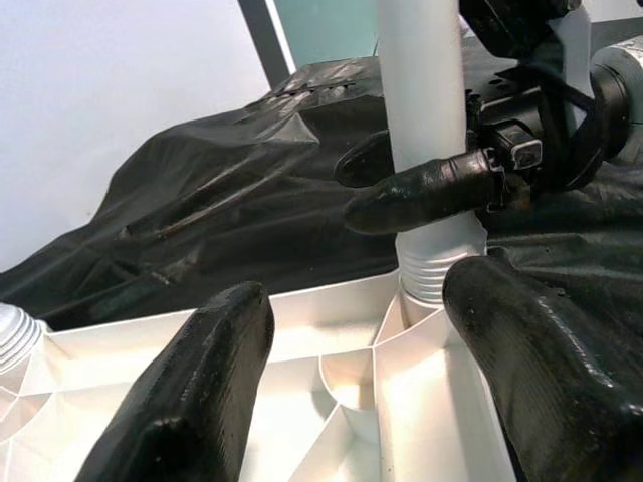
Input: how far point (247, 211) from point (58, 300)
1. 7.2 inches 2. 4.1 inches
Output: 1
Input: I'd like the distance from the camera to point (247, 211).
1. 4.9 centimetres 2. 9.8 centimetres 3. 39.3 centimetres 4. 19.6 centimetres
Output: 3
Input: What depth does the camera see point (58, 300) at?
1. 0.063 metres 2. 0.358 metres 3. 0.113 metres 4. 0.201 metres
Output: 2
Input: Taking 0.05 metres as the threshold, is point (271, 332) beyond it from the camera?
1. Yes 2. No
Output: 1
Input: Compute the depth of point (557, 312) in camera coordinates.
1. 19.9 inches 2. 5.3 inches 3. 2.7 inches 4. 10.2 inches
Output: 3
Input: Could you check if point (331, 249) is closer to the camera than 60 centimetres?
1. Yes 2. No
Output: 1
